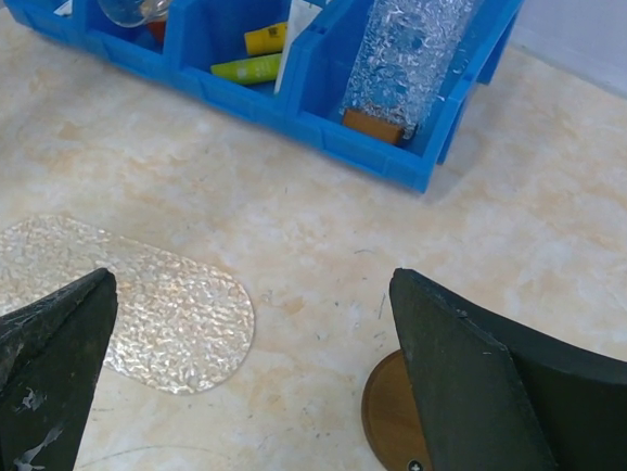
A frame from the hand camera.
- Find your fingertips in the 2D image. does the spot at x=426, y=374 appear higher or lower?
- lower
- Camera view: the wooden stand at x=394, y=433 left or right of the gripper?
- right
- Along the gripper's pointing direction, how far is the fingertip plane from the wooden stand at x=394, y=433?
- 0.013 metres
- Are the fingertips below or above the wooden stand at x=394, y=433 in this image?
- above
